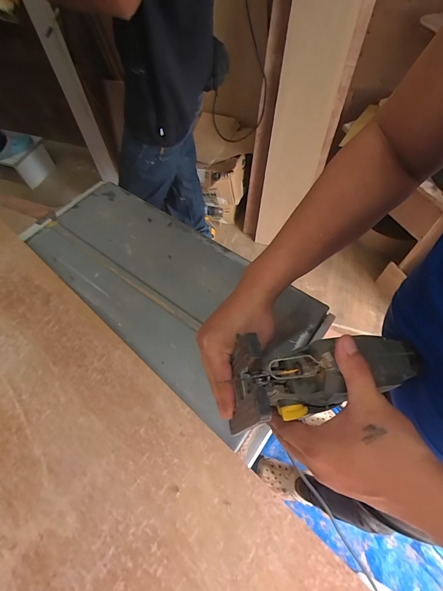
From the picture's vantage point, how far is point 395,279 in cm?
148.3

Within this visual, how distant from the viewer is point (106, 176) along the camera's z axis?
1.707m

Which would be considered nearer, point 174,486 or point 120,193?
point 174,486

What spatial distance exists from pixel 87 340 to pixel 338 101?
4.189 ft

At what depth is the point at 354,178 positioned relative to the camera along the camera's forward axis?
323mm

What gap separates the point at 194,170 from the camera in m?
1.377

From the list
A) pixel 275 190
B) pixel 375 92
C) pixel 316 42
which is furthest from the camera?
pixel 275 190

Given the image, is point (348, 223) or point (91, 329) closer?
point (348, 223)

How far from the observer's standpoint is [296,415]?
0.286 meters

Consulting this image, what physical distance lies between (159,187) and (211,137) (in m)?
0.491

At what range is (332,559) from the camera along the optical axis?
0.328 meters

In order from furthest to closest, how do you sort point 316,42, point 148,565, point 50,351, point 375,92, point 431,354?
point 375,92, point 316,42, point 50,351, point 148,565, point 431,354

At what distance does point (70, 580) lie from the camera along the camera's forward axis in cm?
32.2

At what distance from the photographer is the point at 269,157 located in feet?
4.805

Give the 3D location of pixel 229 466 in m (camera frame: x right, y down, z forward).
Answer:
(0.010, 0.217, 0.375)

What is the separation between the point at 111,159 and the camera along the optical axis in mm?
1512

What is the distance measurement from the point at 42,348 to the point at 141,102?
972 millimetres

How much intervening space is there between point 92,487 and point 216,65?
101.0cm

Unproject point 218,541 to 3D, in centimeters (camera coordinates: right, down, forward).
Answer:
(-0.3, 28.0, 33.7)

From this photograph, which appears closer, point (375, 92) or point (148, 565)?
point (148, 565)

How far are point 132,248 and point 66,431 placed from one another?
32.9 cm

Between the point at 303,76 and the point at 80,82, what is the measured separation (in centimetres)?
91.3

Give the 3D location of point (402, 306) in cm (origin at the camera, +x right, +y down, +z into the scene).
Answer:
(20.6, 1.3, 33.6)
